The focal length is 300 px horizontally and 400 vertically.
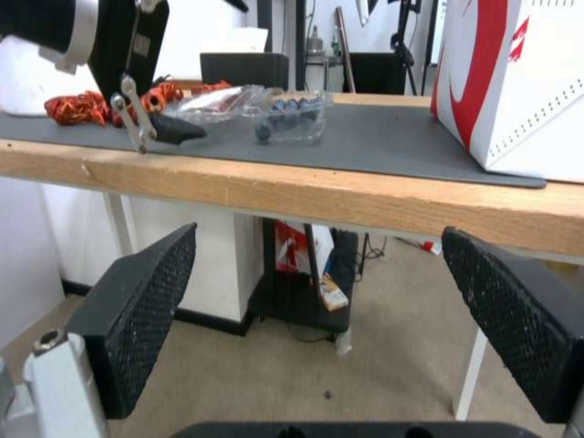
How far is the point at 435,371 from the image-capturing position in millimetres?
1107

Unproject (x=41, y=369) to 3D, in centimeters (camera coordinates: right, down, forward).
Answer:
(-5.4, 2.4, 6.3)

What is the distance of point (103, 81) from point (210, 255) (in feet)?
3.224

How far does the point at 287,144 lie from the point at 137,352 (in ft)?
0.845

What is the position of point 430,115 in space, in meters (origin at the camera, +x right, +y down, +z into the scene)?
(0.224, -0.128, 0.480)

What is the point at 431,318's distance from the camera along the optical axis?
1327mm

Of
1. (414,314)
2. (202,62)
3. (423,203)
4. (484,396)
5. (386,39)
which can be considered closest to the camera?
(423,203)

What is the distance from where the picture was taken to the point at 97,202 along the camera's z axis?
126.5 centimetres

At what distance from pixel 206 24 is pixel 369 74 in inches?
83.76

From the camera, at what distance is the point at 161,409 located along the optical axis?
996mm

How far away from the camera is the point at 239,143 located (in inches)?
12.69

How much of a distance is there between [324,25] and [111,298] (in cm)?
291.5

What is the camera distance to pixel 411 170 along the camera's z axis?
24.5 cm

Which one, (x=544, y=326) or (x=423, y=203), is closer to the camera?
(x=544, y=326)

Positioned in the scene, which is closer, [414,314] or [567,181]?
[567,181]

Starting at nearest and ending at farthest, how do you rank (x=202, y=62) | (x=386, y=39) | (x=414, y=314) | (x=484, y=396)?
(x=202, y=62), (x=484, y=396), (x=414, y=314), (x=386, y=39)

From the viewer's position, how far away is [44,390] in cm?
6.1

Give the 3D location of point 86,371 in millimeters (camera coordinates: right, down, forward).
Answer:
(-47, 26, 67)

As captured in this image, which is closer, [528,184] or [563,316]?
[563,316]

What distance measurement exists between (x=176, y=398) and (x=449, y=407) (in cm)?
93.8

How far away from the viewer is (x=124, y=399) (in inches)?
2.90

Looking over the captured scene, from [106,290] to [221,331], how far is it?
4.140 feet

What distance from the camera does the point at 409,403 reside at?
39.59 inches
